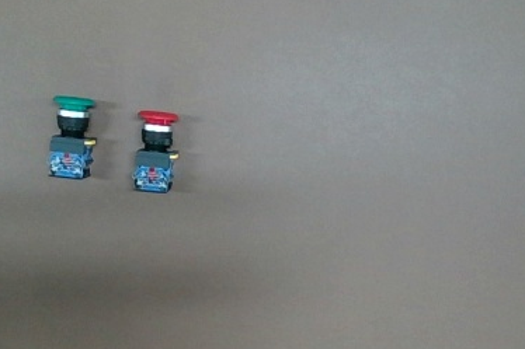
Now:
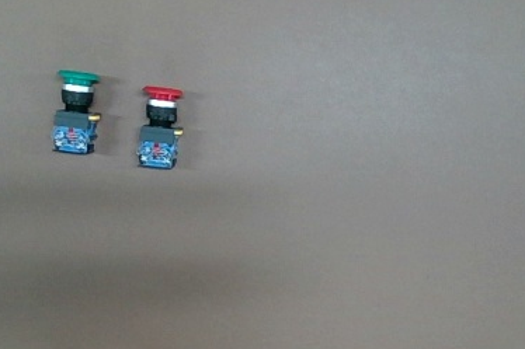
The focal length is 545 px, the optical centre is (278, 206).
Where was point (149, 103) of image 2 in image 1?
[144, 127]
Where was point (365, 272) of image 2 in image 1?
[362, 292]
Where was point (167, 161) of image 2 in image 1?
[163, 185]
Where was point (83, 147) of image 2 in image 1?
[79, 172]
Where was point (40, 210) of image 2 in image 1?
[36, 235]
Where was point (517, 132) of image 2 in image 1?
[511, 151]
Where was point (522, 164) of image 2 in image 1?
[517, 183]
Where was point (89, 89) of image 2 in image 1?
[84, 114]
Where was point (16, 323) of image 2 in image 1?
[13, 346]
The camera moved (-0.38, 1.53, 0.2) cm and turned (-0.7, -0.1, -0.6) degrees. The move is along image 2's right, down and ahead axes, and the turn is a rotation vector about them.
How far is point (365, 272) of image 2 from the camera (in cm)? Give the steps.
Match in image 1: (362, 292)
Lens distortion: small
Corrected for the turn = (362, 292) rotated by (0.7, 0.1, 0.6) degrees = (362, 286)
Disparity in y = 286 − 272 = 14 px
Pixels from centre = 286 − 206 = 80 px
Depth = (focal length × move down − pixels from centre × move ahead) ÷ disparity = (545 × 1.53 − 80 × 0.2) ÷ 14 = (833.85 − 16) ÷ 14 = 817.85 ÷ 14 = 58.4 cm
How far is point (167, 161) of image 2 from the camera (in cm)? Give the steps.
Match in image 1: (163, 185)
Lens distortion: small
Corrected for the turn = (163, 185) rotated by (0.7, 0.1, 0.6) degrees = (164, 177)
Disparity in y = 177 − 161 = 16 px
Pixels from centre = 177 − 206 = -29 px
Depth = (focal length × move down − pixels from centre × move ahead) ÷ disparity = (545 × 1.53 − (-29) × 0.2) ÷ 16 = (833.85 − (-5.8)) ÷ 16 = 839.65 ÷ 16 = 52.5 cm
